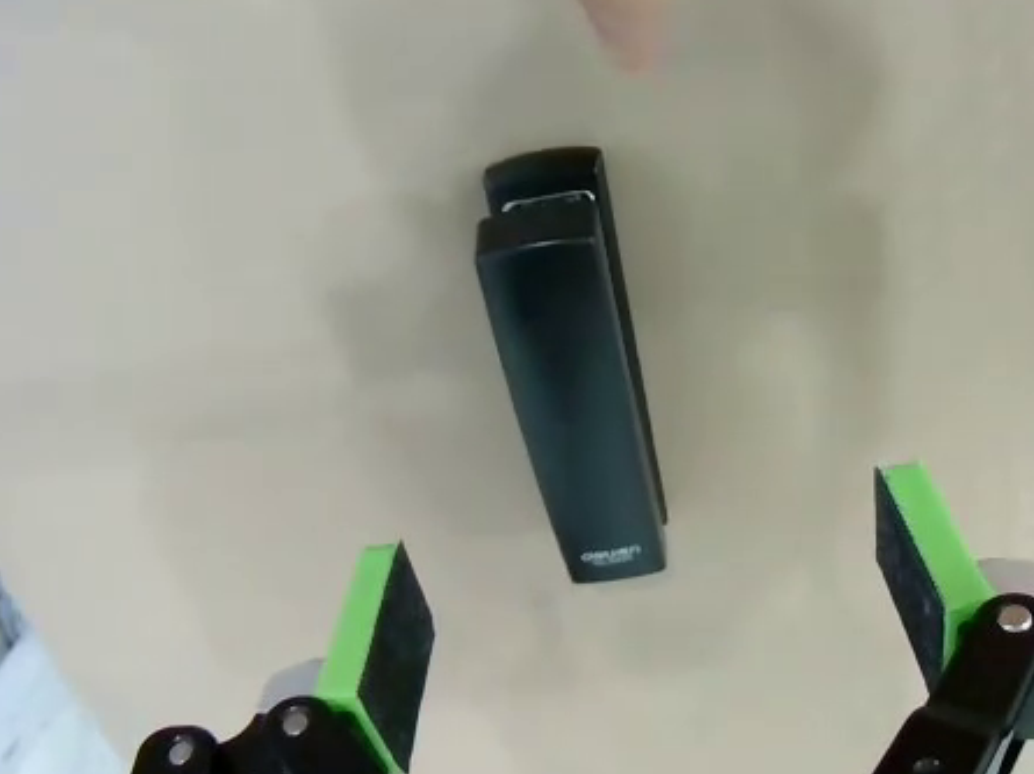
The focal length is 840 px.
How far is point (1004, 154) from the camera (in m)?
0.228
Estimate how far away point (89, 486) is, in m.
0.258
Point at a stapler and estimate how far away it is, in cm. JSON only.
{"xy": [568, 373], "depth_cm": 19.1}
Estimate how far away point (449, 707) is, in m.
0.289
